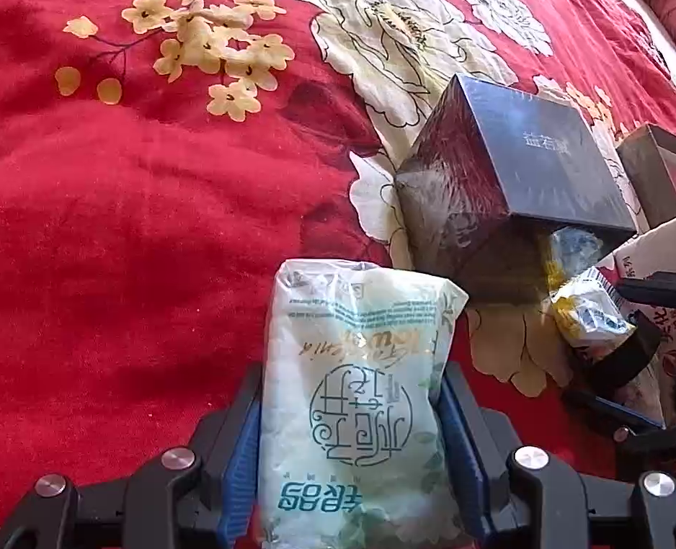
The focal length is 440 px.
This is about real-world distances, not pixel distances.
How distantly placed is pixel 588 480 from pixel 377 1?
0.285 meters

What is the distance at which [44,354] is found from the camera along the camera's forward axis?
11.6cm

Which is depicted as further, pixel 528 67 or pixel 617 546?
pixel 528 67

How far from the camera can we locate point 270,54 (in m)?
0.196

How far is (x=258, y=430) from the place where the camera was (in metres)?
0.095

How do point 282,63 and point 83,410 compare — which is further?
point 282,63

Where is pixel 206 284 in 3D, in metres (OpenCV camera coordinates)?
(-0.045, 0.004, 0.147)

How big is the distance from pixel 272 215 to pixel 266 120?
5.0 cm

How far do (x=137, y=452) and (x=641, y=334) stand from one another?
22.6cm

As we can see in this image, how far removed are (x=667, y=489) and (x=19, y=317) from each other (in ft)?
0.572

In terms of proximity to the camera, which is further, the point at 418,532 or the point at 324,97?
the point at 324,97

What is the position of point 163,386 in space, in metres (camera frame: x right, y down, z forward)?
(-0.056, 0.036, 0.133)

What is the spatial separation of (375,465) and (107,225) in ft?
0.367

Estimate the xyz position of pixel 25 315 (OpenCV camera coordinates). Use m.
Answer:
(-0.100, 0.014, 0.115)

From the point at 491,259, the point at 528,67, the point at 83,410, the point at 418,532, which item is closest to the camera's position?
the point at 418,532

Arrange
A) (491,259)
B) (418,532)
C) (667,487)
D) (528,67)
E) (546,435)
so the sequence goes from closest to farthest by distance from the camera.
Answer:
(667,487), (418,532), (491,259), (546,435), (528,67)

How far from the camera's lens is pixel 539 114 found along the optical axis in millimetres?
167

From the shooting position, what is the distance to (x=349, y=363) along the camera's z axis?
98 millimetres

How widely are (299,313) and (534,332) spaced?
0.472 ft

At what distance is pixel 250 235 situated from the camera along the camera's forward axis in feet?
0.519

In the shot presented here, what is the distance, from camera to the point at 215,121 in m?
0.176

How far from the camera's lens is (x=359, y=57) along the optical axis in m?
0.222

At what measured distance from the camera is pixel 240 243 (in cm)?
15.5
